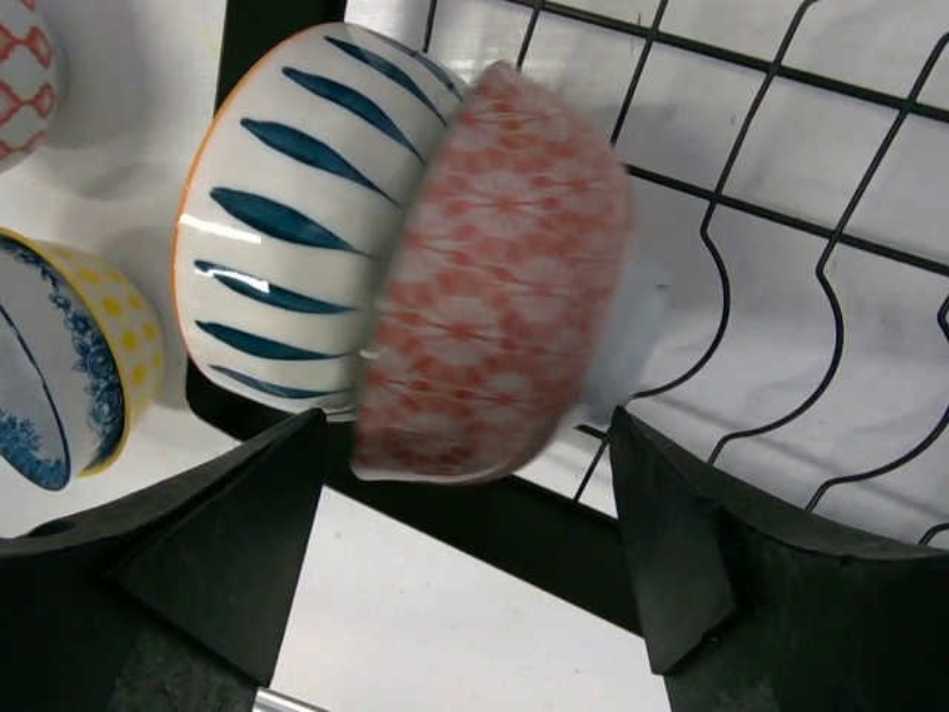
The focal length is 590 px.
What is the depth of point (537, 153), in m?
0.116
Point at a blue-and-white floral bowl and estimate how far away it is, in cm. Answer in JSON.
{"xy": [61, 386], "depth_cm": 22.5}
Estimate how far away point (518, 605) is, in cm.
28.2
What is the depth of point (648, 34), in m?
0.185
